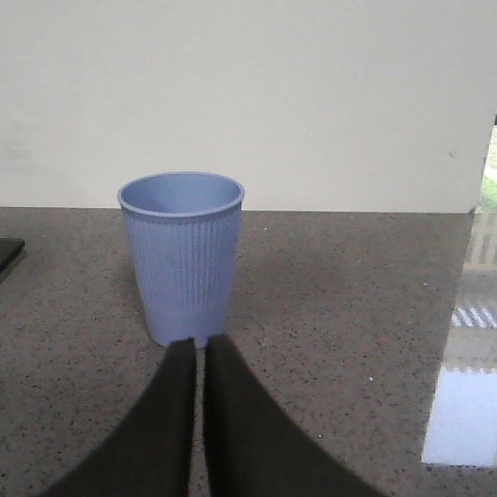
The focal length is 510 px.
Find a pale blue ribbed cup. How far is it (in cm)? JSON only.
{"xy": [182, 216], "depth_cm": 29.1}
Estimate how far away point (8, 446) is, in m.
0.28
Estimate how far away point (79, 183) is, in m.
0.58
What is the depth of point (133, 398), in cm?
31.0
